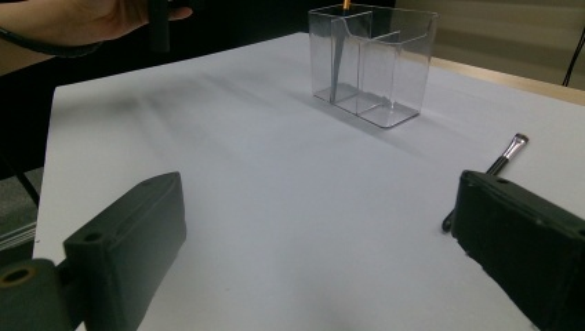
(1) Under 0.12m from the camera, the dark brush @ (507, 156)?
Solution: no
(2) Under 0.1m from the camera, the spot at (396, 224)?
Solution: no
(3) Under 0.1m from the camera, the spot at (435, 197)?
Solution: no
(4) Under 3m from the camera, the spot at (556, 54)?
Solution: yes
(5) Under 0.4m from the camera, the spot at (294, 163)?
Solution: yes
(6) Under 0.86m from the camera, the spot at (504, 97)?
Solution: yes
